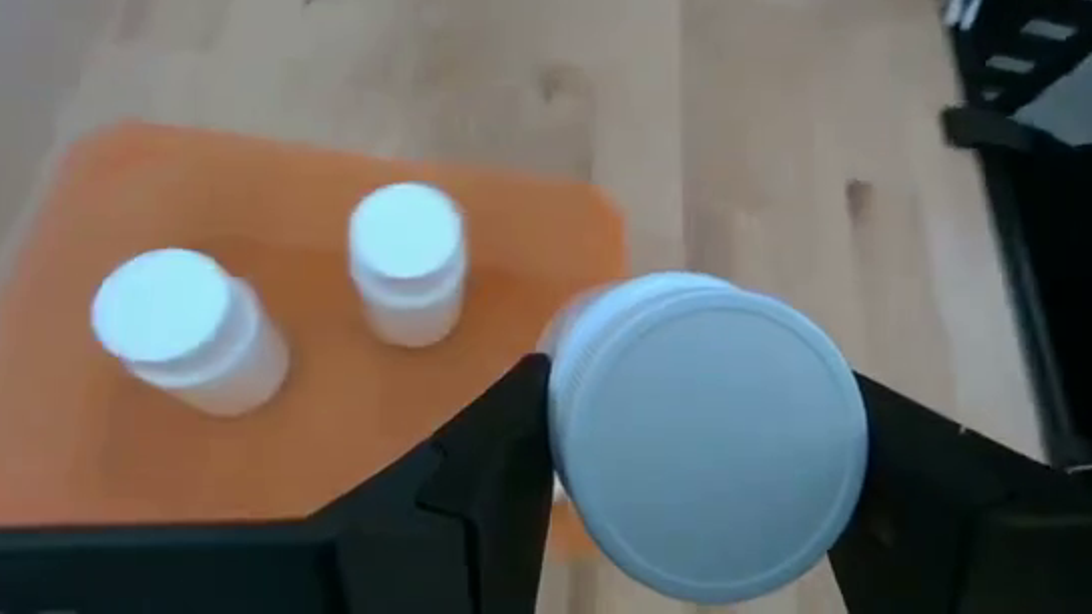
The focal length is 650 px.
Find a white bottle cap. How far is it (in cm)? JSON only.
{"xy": [183, 326], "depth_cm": 18.3}
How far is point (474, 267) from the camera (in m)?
0.28
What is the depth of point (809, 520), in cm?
7.7
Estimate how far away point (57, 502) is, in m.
0.22
